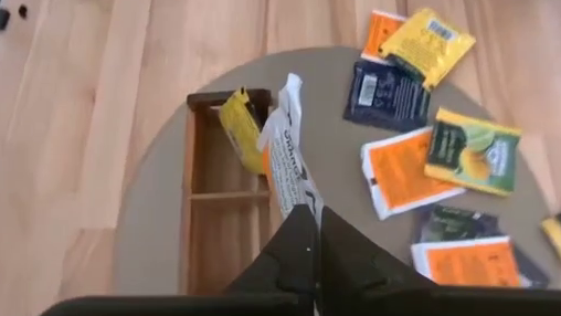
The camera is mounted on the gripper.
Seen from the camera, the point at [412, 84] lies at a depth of 343 mm.
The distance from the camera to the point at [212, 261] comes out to 308 mm.
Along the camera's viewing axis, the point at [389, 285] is 60 mm out.
